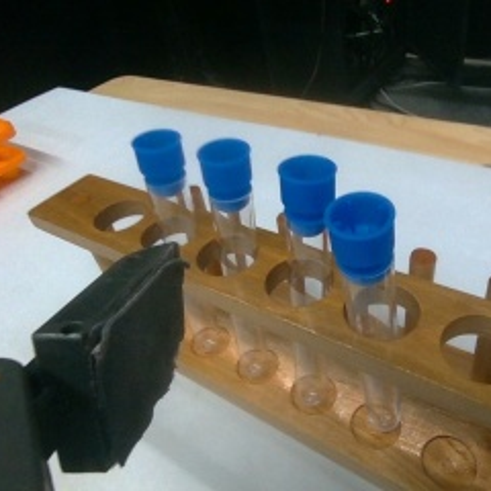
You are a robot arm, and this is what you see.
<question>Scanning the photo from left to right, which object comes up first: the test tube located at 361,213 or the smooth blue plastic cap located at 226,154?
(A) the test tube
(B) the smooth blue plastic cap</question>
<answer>(B) the smooth blue plastic cap</answer>
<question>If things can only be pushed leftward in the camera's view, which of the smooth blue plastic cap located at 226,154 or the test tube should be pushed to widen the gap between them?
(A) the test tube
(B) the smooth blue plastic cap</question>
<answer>(B) the smooth blue plastic cap</answer>
